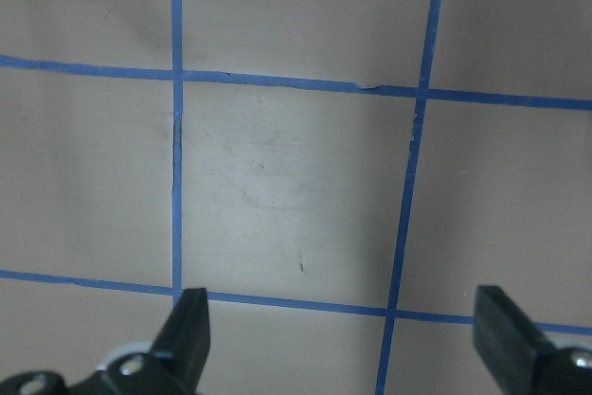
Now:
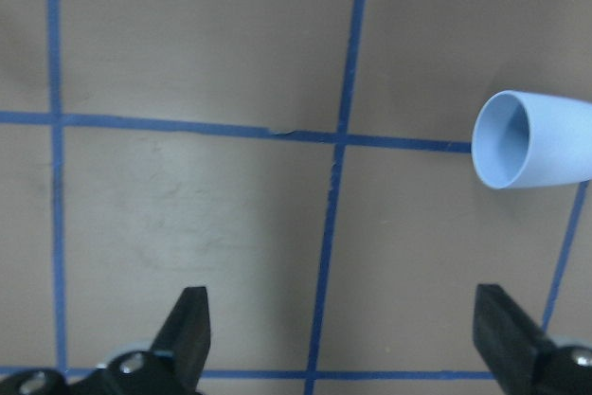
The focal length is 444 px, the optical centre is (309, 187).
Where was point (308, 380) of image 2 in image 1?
[388, 318]
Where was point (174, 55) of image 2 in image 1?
[277, 18]
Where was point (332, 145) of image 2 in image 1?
[414, 99]
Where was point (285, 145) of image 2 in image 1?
[371, 98]
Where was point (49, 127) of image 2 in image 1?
[172, 82]
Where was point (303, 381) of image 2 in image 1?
[384, 318]
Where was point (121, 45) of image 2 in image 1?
[234, 11]
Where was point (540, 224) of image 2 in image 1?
out of view
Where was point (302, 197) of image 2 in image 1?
[385, 146]
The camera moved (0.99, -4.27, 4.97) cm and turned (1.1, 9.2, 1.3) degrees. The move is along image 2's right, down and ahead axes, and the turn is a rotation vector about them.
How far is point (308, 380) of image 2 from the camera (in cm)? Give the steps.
Match in image 1: (388, 318)
Lens distortion: small
Without the rotation = (388, 318) rotated by (-1.1, -9.2, -1.3) degrees = (319, 324)
Shift in y = 324 - 380 = -56 px
Pixels from centre = 324 - 187 = 137 px
Depth = (focal length * move down - pixels from centre * move ahead) / shift = (444 * (-4.27) - 137 * 4.97) / (-56) = (-1895.88 - 680.89) / (-56) = -2576.77 / (-56) = 46.0 cm
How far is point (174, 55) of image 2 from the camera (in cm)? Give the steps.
Match in image 1: (277, 18)
Lens distortion: small
Without the rotation = (277, 18) rotated by (-1.1, -9.2, -1.3) degrees = (201, 25)
Shift in y = 25 - 55 = -30 px
Pixels from centre = 25 - 187 = -162 px
Depth = (focal length * move down - pixels from centre * move ahead) / shift = (444 * (-4.27) - (-162) * 4.97) / (-30) = (-1895.88 - (-805.14)) / (-30) = -1090.74 / (-30) = 36.4 cm
